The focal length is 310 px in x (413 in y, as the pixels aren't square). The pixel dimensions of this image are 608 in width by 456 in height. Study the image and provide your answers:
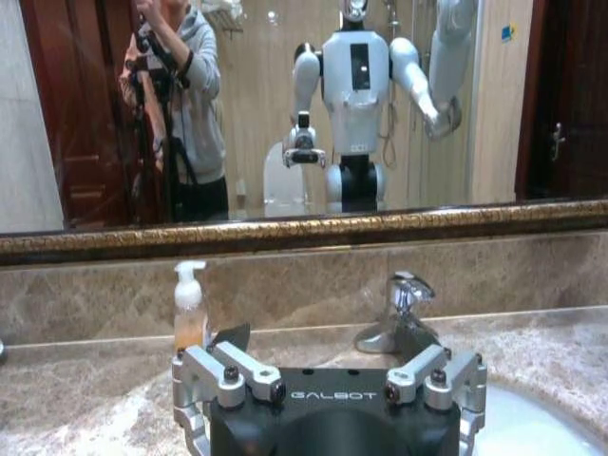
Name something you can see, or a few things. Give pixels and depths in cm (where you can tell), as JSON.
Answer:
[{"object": "pump bottle", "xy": [190, 308], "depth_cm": 46.5}, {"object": "bronze-framed mirror", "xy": [267, 124]}, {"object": "faucet", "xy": [397, 318], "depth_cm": 54.7}]

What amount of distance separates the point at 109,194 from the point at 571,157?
240.4 cm

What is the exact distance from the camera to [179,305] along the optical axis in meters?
0.460

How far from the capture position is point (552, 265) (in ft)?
2.064

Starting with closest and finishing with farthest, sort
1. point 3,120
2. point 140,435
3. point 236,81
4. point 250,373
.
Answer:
point 250,373, point 140,435, point 3,120, point 236,81

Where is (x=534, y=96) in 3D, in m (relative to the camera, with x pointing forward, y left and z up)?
(1.655, -1.221, 0.547)

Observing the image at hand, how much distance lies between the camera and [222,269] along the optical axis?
1.840ft

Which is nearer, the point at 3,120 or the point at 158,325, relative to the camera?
the point at 158,325

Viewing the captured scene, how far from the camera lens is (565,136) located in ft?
5.190

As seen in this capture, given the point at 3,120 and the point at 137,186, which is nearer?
the point at 3,120

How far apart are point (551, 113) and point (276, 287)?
1823mm

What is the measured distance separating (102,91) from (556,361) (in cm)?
195.9

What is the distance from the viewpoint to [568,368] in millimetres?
505

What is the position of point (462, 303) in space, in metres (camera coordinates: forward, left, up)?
(0.638, -0.319, -0.111)

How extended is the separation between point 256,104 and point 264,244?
1947mm

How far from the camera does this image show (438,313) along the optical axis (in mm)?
637

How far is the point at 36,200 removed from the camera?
1153mm

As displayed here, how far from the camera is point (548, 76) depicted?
63.96 inches
